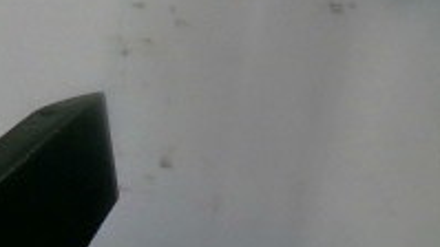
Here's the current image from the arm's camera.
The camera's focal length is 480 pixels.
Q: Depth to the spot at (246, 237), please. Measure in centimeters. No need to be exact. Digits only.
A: 30
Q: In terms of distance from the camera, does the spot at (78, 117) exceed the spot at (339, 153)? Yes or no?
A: no
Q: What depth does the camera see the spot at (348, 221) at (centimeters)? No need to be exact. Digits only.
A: 29
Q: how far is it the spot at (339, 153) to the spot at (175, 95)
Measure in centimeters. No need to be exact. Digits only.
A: 11
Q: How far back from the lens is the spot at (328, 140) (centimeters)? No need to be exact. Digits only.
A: 29
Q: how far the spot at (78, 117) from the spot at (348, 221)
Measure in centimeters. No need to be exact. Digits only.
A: 23
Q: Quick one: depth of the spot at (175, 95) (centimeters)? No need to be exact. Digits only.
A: 31
